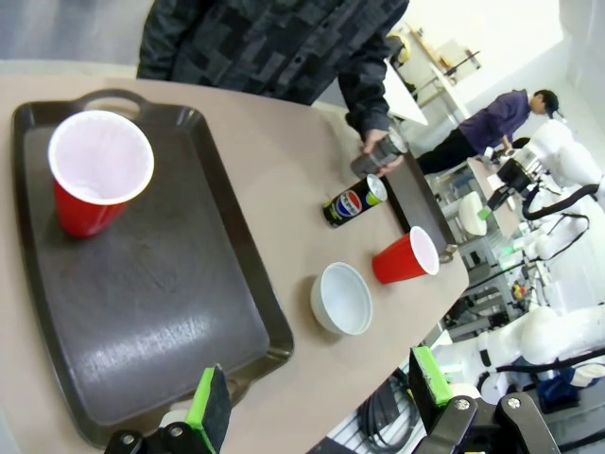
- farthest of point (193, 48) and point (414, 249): point (414, 249)
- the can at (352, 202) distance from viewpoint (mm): 616
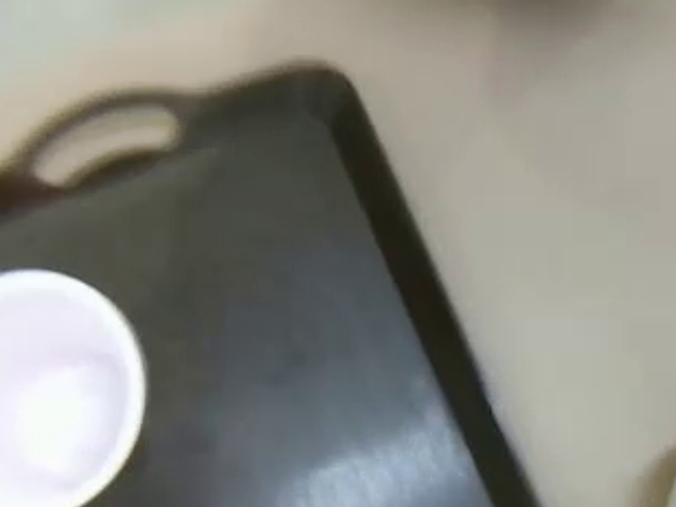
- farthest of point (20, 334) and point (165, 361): point (165, 361)
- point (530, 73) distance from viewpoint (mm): 514
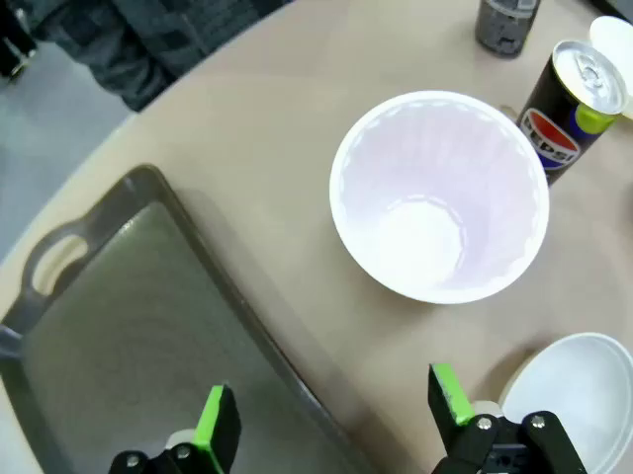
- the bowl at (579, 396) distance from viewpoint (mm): 187
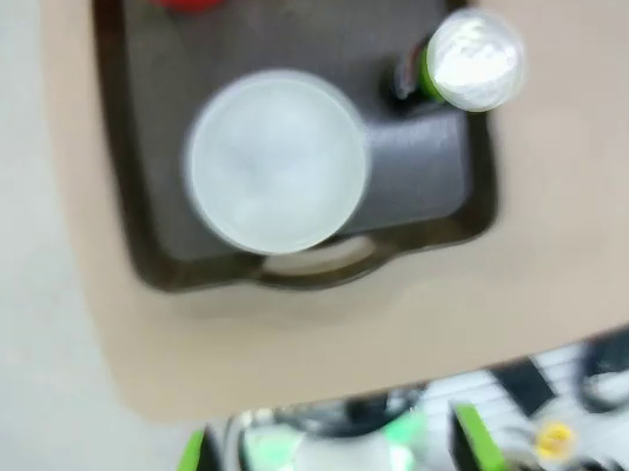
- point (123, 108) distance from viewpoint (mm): 295
